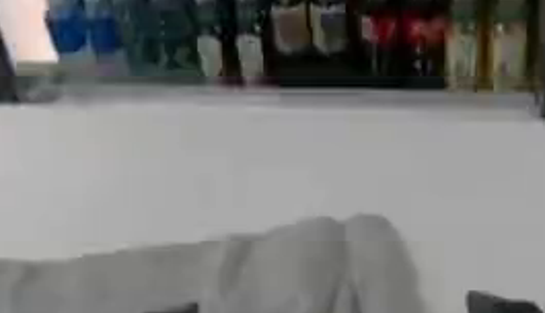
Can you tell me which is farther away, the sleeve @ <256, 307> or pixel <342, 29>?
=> Pixel <342, 29>
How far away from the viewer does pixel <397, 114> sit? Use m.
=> ~0.348 m
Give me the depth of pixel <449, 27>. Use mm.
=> ~1078 mm
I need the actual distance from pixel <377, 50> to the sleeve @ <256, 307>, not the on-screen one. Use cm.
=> ~92.7 cm
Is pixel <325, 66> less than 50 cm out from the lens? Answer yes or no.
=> No
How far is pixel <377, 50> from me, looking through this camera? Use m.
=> ~1.130 m
